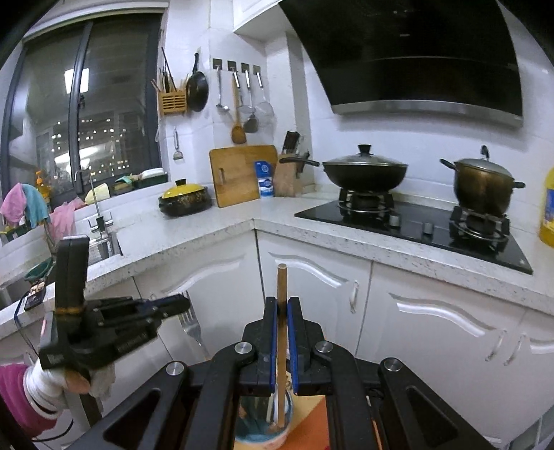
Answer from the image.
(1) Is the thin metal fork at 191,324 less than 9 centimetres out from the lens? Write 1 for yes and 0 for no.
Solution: 0
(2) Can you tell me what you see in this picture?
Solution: A kitchen with white cabinets, pots on a black gas stove and utensils hanging on a tiled wall, with a black gripper in front near a container of utensils and a person's hand holding another black device at the left.
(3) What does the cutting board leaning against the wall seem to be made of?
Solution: Wood
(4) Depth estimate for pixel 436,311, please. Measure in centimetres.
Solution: 40.0 centimetres
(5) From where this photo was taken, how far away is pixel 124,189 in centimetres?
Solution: 93.0 centimetres
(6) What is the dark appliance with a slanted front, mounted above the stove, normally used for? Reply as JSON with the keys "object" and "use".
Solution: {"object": "range hood", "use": "drawing away smoke, steam and cooking smells"}
